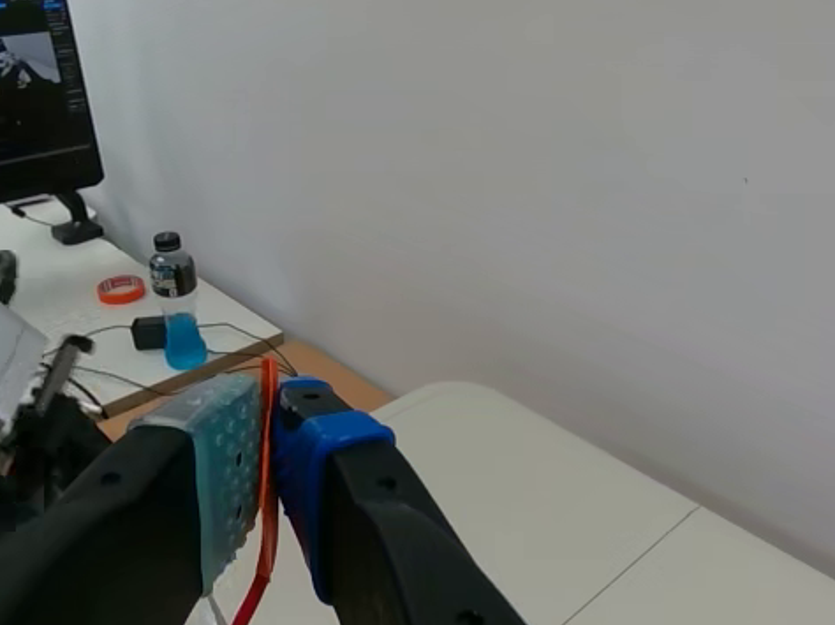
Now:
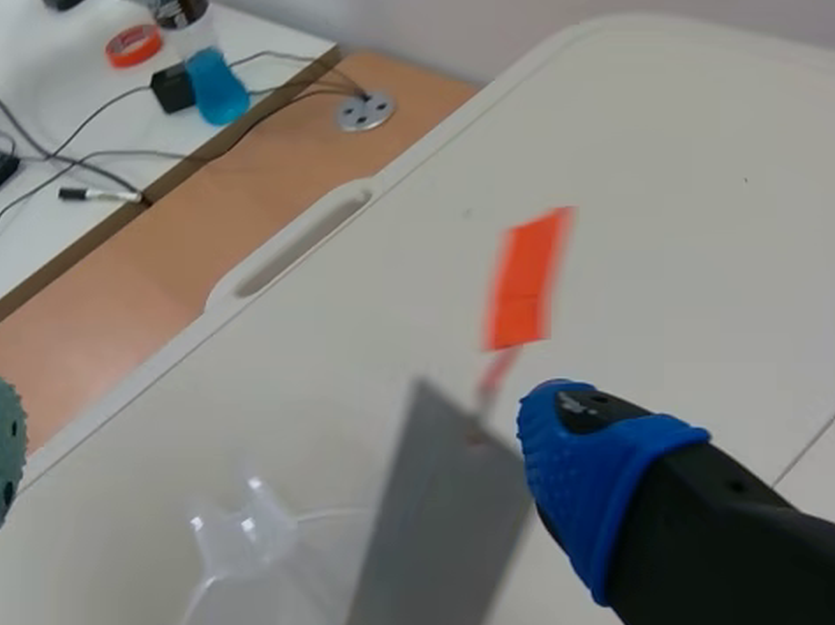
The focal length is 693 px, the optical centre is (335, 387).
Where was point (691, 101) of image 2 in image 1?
[499, 447]
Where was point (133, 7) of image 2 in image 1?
[126, 259]
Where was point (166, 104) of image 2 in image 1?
[138, 342]
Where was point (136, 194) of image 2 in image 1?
[98, 407]
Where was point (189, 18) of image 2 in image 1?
[180, 292]
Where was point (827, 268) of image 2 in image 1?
[551, 563]
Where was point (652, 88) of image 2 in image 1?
[478, 434]
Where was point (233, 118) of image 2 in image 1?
[190, 367]
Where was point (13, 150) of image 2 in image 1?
out of view
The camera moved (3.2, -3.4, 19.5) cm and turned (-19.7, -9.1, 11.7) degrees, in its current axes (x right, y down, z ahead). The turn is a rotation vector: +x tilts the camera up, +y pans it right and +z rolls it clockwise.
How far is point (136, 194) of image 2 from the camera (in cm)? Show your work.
Same point in image 1: (98, 407)
Lens distortion: small
With the camera's turn undone = (98, 407) rotated by (19.7, 9.1, -11.7) degrees = (193, 204)
Parallax in x = 193 - 136 = 57 px
Pixels from centre = 193 - 335 = -142 px
Depth = (focal length · move right - pixels from centre · move ahead) / parallax = (693 · 3.2 - (-142) · 19.5) / 57 = (2217.6 - (-2769)) / 57 = 4986.6 / 57 = 87.5 cm
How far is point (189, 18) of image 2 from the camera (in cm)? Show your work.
Same point in image 1: (180, 292)
Lens distortion: small
With the camera's turn undone = (180, 292) rotated by (19.7, 9.1, -11.7) degrees = (240, 60)
Parallax in x = 240 - 189 = 51 px
Pixels from centre = 240 - 335 = -95 px
Depth = (focal length · move right - pixels from centre · move ahead) / parallax = (693 · 3.2 - (-95) · 19.5) / 51 = (2217.6 - (-1852.5)) / 51 = 4070.1 / 51 = 79.8 cm
